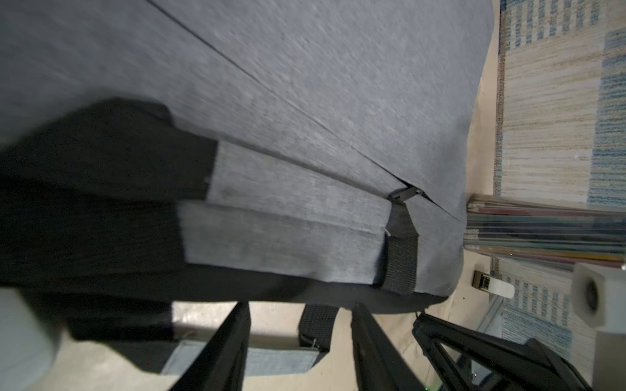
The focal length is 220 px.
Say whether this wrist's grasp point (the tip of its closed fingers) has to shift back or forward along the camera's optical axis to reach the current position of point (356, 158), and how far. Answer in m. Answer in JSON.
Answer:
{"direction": "forward", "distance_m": 0.033}

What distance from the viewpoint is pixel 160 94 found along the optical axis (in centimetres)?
7.9

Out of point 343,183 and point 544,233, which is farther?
point 544,233

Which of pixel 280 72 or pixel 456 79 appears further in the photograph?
pixel 456 79

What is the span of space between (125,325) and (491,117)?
1.621 ft

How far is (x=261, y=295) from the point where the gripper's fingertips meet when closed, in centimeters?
2.8

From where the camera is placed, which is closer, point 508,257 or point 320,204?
point 320,204

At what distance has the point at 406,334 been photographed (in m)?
0.25

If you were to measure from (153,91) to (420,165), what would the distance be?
0.17 m

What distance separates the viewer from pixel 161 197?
3.15 inches

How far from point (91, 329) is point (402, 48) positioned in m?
0.21

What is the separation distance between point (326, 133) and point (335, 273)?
0.08 m

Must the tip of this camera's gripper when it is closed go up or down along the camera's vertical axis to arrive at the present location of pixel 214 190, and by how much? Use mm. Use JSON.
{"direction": "up", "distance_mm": 51}

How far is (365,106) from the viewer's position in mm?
130

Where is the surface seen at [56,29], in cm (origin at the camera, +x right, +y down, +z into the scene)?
(-7.4, -4.5, 6.4)

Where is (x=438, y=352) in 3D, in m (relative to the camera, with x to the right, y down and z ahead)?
(0.107, 0.123, 0.177)

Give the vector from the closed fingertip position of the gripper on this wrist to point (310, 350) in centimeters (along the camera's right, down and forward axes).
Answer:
(0.3, 5.9, 6.5)

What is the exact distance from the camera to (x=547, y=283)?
17.24 inches

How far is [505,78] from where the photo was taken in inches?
16.94

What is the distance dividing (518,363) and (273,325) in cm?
17.3

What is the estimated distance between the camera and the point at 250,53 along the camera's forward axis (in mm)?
91

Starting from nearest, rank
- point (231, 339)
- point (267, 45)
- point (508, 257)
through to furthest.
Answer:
point (231, 339)
point (267, 45)
point (508, 257)

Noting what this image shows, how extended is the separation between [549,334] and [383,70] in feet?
2.16

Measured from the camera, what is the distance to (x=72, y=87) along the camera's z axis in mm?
68

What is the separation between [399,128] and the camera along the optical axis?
0.493 feet

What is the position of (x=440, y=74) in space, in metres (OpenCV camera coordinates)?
(0.109, -0.089, 0.178)

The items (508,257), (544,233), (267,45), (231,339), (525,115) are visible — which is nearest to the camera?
(231,339)
